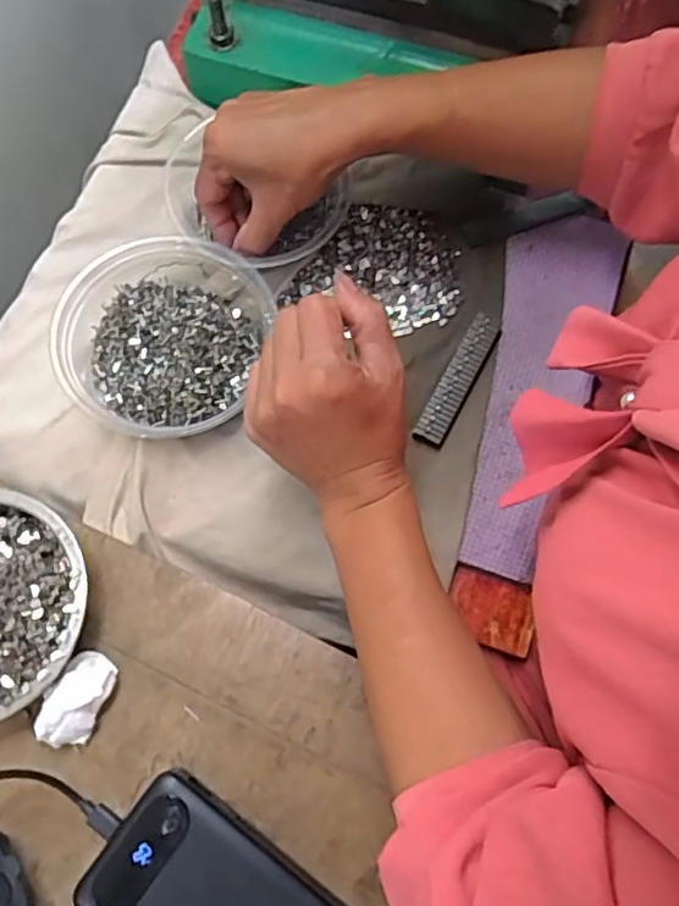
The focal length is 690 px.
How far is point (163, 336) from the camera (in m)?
0.415
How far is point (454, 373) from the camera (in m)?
0.443
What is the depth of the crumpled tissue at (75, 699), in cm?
36.0
